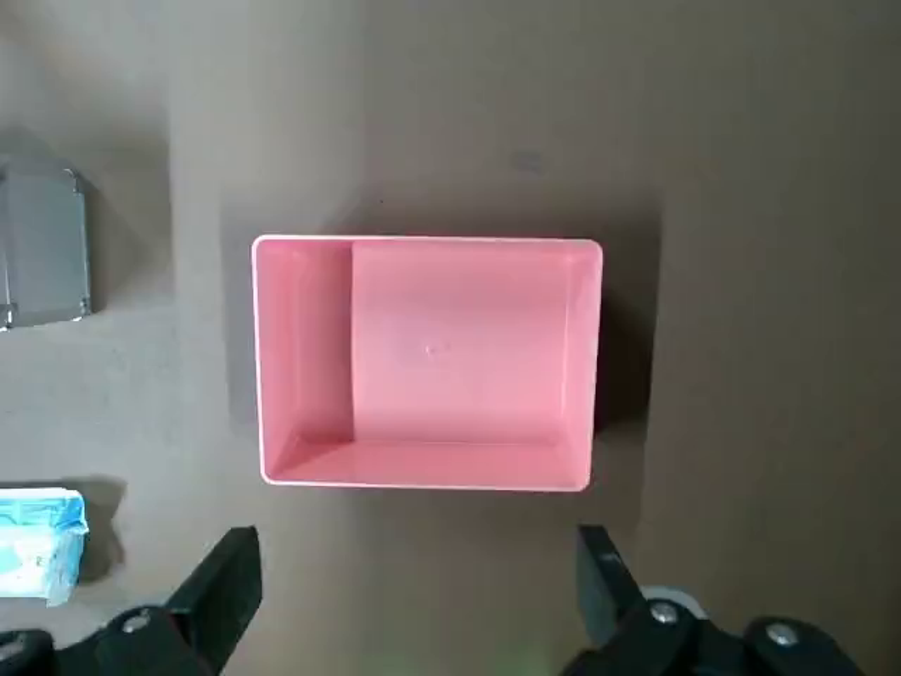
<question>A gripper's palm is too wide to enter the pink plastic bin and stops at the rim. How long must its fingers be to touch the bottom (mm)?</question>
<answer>Roughly 97 millimeters</answer>
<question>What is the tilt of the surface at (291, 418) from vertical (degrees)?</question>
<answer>Roughly 5 deg</answer>
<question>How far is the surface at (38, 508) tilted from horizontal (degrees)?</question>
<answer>Roughly 31 deg</answer>
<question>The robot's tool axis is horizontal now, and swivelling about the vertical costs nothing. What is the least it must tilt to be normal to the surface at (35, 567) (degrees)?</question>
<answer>Roughly 80 deg</answer>
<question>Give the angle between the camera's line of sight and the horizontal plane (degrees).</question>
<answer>Roughly 82 deg</answer>
